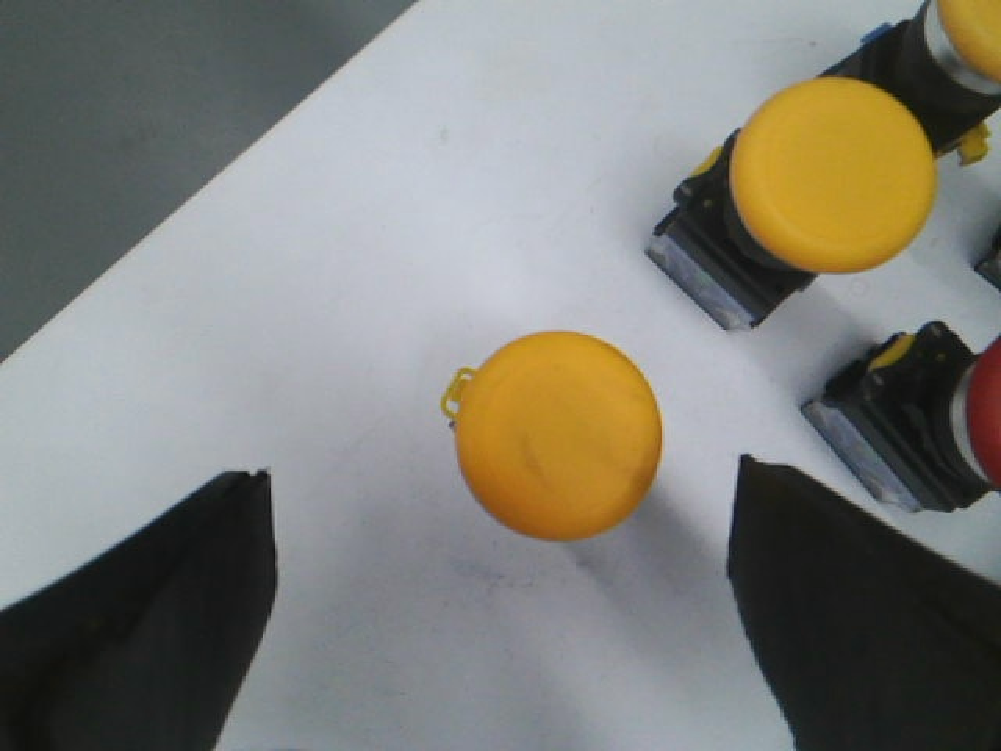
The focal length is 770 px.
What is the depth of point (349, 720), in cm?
20.3
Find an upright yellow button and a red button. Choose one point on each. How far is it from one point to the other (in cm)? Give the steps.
Upright yellow button: pixel (559, 434), depth ~ 13.9 cm
Red button: pixel (923, 420), depth ~ 16.5 cm
Offset across the image ~ 8.0 cm
Depth offset = 16.5 - 13.9 = 2.6 cm
Distance = sqrt(offset across the image**2 + depth offset**2) = sqrt(8.0**2 + 2.6**2) = 8.4 cm
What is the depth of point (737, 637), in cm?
20.7
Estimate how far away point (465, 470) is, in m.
0.141
